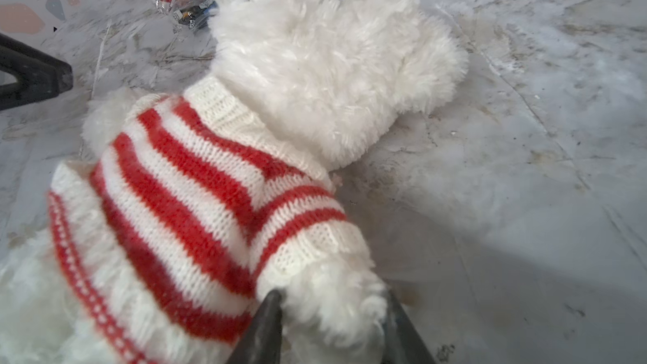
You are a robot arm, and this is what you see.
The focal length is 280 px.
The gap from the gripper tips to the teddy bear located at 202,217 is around 0.053 m.
